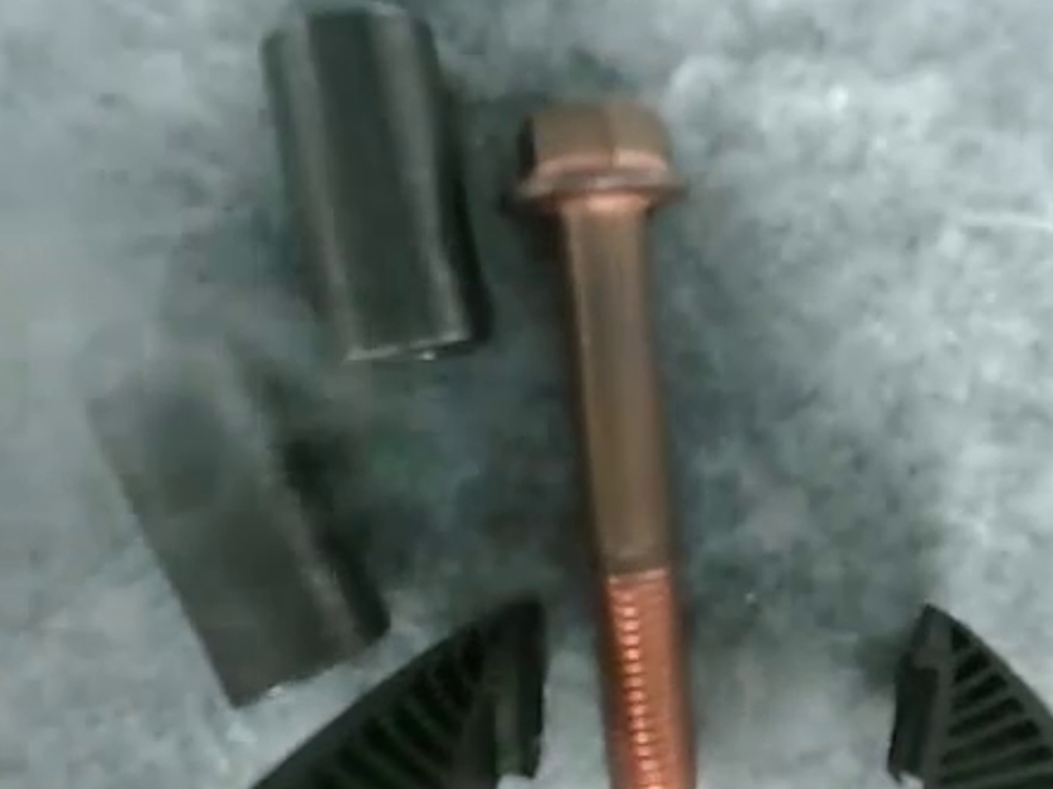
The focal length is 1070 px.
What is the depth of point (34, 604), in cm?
11.7
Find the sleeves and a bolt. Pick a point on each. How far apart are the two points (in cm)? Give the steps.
Sleeves: at (372, 172), depth ~ 10.5 cm
Bolt: at (618, 458), depth ~ 11.0 cm
Difference across the image ~ 3.7 cm
Depth difference = 11.0 - 10.5 = 0.5 cm
Total distance = sqrt(difference across the image**2 + depth difference**2) = sqrt(3.7**2 + 0.5**2) = 3.7 cm
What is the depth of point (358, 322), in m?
0.10
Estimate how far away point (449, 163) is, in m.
0.11
